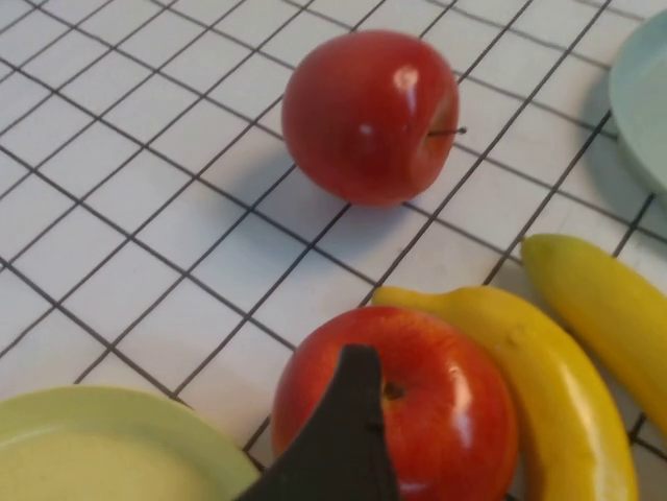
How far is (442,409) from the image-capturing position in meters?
0.186

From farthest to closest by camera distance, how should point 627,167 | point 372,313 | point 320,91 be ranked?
1. point 627,167
2. point 320,91
3. point 372,313

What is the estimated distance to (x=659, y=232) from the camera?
0.295m

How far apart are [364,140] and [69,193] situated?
183 millimetres

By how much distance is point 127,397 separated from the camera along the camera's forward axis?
261 millimetres

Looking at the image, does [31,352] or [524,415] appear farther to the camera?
[31,352]

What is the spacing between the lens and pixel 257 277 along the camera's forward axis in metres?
0.310

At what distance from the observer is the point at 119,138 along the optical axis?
371 millimetres

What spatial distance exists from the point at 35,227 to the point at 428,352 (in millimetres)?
245

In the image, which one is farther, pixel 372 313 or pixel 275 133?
pixel 275 133

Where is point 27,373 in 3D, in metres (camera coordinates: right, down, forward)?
(-0.142, 0.054, 0.298)

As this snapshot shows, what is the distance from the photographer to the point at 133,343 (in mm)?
299

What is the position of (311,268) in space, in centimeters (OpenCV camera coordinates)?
(-0.9, 0.5, 30.8)

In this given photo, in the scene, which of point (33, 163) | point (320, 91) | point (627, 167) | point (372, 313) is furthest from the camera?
point (33, 163)

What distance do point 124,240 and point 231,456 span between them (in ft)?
0.460

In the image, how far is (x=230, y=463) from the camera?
0.808 ft

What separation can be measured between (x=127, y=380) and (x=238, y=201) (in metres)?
0.107

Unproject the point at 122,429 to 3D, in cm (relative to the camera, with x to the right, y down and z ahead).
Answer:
(-8.6, 7.1, 26.4)

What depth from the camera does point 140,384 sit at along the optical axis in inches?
11.32

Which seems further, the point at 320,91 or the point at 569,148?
the point at 569,148

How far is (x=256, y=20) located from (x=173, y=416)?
0.879 ft

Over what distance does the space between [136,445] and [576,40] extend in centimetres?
31.8

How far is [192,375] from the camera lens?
28.7 cm
